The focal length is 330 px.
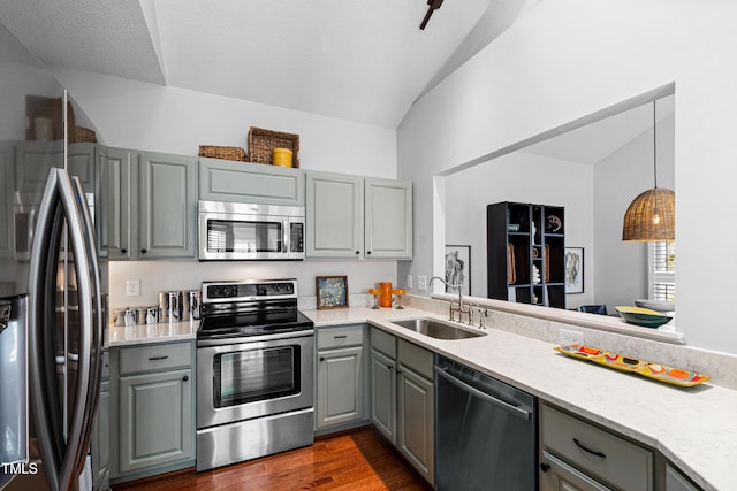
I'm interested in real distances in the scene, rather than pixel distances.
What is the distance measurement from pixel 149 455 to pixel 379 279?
219 cm

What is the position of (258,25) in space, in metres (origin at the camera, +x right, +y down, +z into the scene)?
(-0.77, -1.54, 2.35)

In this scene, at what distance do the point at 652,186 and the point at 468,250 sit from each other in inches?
100

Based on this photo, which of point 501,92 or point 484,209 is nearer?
point 501,92

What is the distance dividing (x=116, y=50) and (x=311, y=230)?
174 cm

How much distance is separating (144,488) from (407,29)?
139 inches

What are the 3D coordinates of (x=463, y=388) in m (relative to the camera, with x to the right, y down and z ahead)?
(0.46, 0.70, 1.63)

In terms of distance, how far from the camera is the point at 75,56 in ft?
7.30

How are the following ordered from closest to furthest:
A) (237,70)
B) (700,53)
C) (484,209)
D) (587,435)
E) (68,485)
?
1. (68,485)
2. (587,435)
3. (700,53)
4. (237,70)
5. (484,209)

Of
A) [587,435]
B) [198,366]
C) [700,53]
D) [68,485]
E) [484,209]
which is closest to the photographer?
[68,485]

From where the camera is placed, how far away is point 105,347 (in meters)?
1.45

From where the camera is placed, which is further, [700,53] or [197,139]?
[197,139]

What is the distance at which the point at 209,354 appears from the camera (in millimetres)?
2125

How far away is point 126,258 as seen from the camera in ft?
7.20

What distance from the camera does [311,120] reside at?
3.14 m

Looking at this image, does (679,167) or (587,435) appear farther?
(679,167)

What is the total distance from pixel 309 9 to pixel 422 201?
1.72m

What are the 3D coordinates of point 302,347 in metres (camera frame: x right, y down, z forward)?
(-0.47, 0.73, 2.38)

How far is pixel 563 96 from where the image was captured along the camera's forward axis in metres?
1.83

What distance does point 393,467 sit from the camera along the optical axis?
219 centimetres

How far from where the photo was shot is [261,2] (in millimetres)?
2199

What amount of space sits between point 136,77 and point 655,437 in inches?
137

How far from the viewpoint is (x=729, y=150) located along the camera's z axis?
125cm
